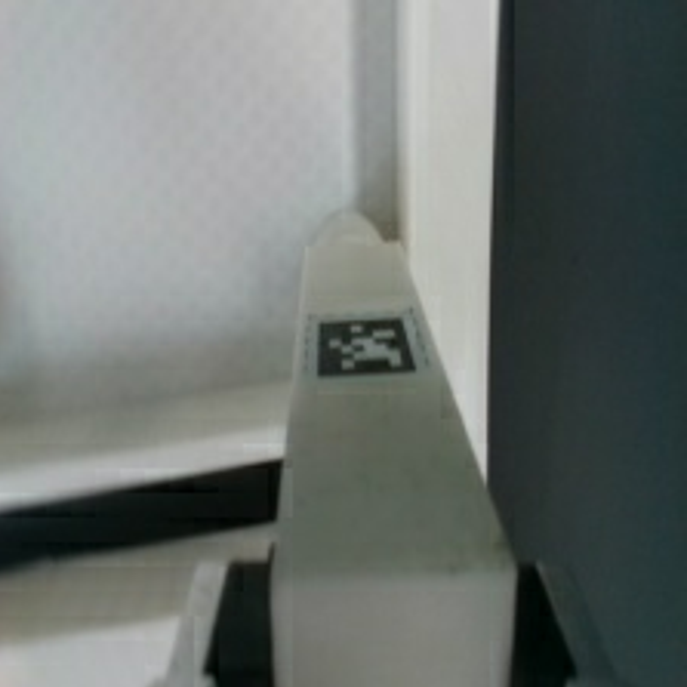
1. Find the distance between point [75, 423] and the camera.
approx. 19.1 centimeters
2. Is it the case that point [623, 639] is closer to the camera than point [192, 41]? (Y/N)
N
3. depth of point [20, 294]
approx. 18.1 centimeters
